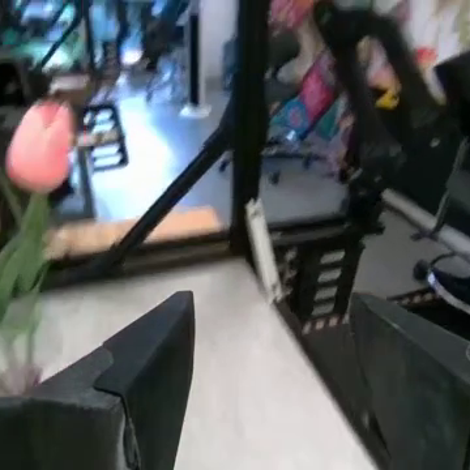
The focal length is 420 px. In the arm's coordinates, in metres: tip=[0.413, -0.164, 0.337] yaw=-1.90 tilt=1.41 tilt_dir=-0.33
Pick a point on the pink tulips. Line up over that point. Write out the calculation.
Pink tulips: at (41, 144)
Going straight down, the gripper lands: below the picture
Error right in the picture ≈ -0.119 m
Error up in the picture ≈ 0.144 m
Picture right, in the arm's axes = (cos(yaw), sin(yaw)) = (cos(-1.90), sin(-1.90)) = (-0.323, -0.946)
Picture up, in the arm's axes = (-sin(yaw), cos(yaw)) = (0.946, -0.323)
Move = error right · picture right + error up · picture up = -0.119 · (-0.323, -0.946) + 0.144 · (0.946, -0.323) = (0.175, 0.066) m
Goal = tip + move = (0.413, -0.164) + (0.175, 0.066) = (0.588, -0.098) m
Length of the move = √(0.175² + 0.066²) = 0.187 m
Lined up before the move (within 0.02 m)? 0.187 ≥ 0.02, so no
